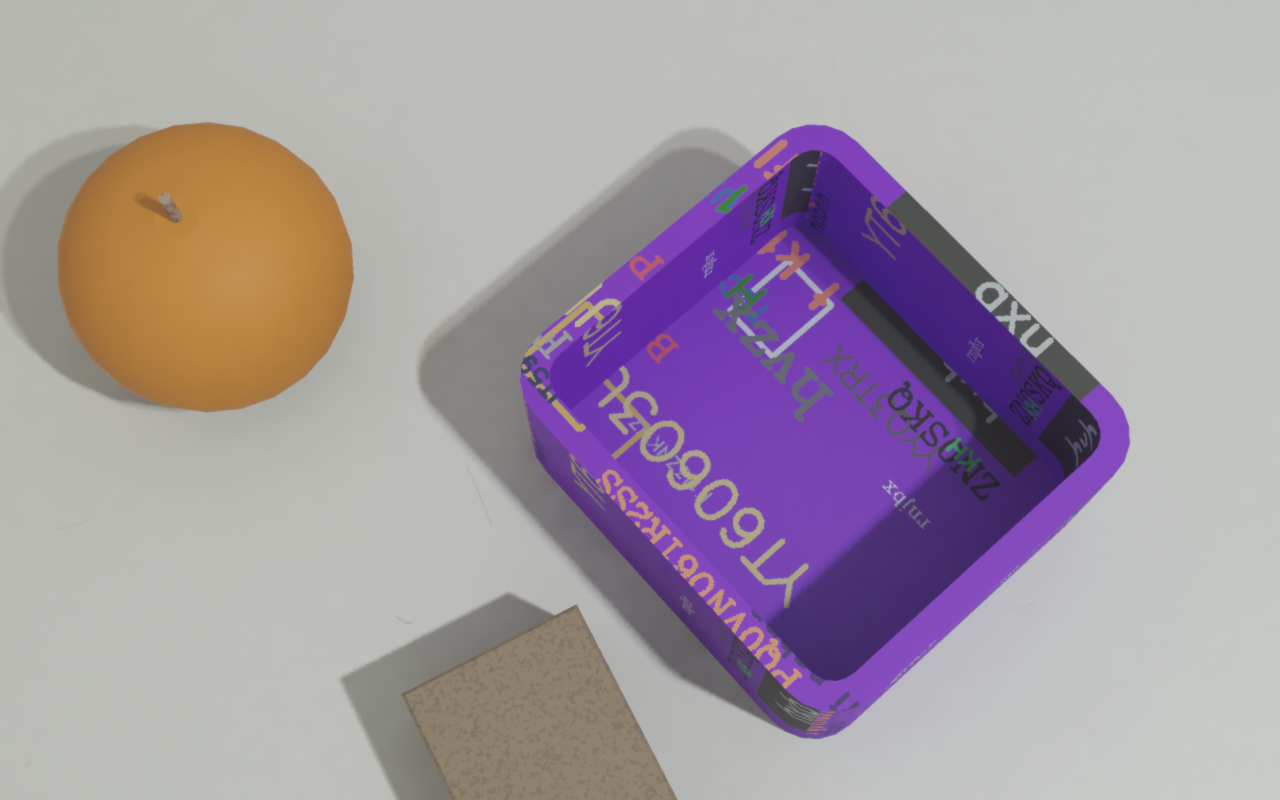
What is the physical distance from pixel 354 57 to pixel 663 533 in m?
0.157

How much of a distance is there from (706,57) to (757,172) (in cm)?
6.9

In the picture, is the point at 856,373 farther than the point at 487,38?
No

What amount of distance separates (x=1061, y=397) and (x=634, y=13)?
0.149 metres

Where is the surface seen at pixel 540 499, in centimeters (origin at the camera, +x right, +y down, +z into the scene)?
(-2.3, 2.3, 43.1)

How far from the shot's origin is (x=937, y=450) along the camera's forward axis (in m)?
0.431

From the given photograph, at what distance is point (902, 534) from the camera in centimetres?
42.5

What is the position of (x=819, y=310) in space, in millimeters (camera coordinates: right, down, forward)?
(42, -21, 441)

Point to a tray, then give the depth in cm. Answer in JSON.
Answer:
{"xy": [817, 427], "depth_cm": 43.3}

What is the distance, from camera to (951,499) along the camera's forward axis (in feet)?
1.403

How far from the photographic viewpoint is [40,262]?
44.7 centimetres

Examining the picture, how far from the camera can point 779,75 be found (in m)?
0.462

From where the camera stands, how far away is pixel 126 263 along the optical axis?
1.269 feet

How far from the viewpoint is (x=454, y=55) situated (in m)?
0.463

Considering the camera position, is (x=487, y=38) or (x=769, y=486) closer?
(x=769, y=486)

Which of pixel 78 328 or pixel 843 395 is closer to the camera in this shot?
pixel 78 328

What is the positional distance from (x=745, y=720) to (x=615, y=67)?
0.530 ft

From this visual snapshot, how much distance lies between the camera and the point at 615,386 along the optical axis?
435 millimetres
